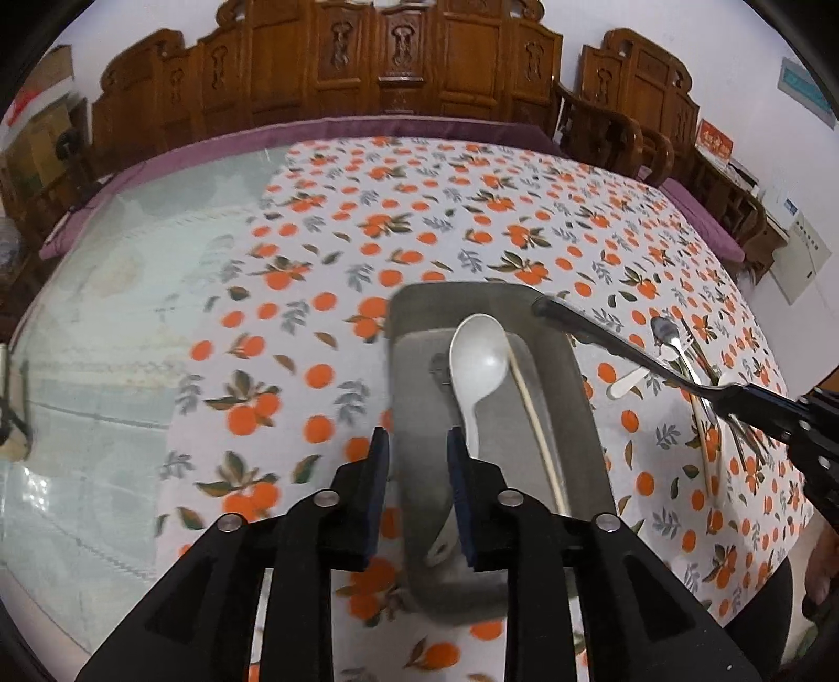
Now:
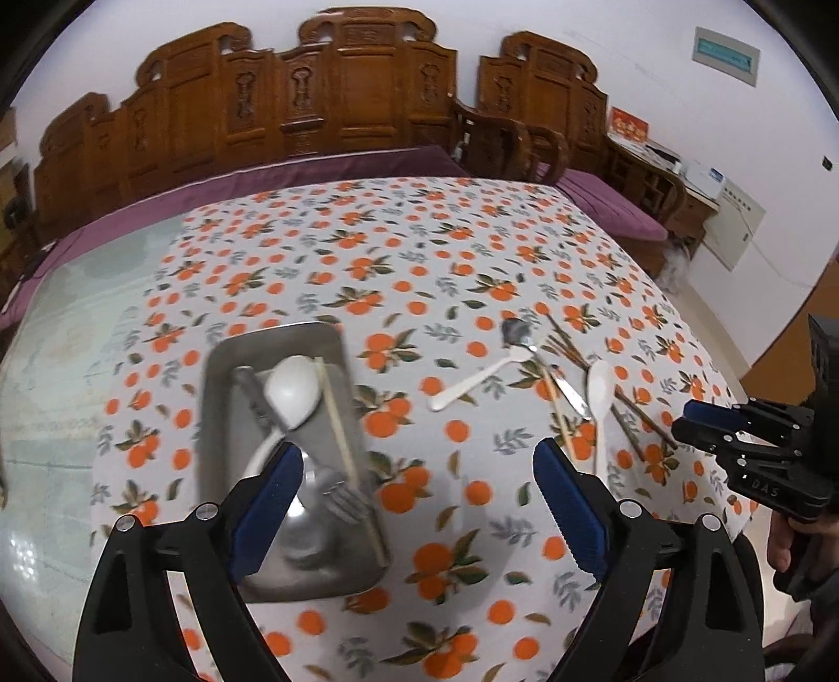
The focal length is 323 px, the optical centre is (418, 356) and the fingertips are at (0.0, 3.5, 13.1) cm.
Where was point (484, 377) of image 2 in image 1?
[646, 372]
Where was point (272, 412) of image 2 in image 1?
[454, 379]
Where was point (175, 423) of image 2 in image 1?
[306, 381]
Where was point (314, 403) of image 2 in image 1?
[504, 374]
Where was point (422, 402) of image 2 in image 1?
[602, 388]
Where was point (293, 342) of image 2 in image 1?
[491, 301]
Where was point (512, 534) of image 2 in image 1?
[665, 525]
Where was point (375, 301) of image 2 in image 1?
[543, 274]
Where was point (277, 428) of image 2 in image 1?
[464, 398]
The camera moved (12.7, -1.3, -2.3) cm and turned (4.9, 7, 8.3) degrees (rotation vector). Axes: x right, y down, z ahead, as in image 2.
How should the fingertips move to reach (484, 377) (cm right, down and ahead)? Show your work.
Match in image 1: (646, 372)
Lens distortion: too large to triangulate
Depth ~ 30.4 cm
Right of the camera = (x - centre x) * depth / focal length = (484 - 418) * 30.4 / 323 = 6.2 cm
Down from the camera = (y - centre y) * depth / focal length = (377 - 356) * 30.4 / 323 = 2.0 cm
Offset = (right, down, depth) - fingertips = (6.2, 2.0, 30.4) - (0.0, 3.5, 13.1) = (6.2, -1.5, 17.3) cm
Between the fingers? no
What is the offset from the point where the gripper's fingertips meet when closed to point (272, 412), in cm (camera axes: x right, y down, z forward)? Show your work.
Match in image 1: (454, 379)
Lens distortion: too large to triangulate
Depth ~ 24.8 cm
Right of the camera ~ -12.3 cm
Down from the camera ~ 4.6 cm
Offset = (right, down, depth) - fingertips = (-12.3, 4.6, 24.8) - (0.0, 3.5, 13.1) = (-12.3, 1.1, 11.7) cm
Between the fingers? no
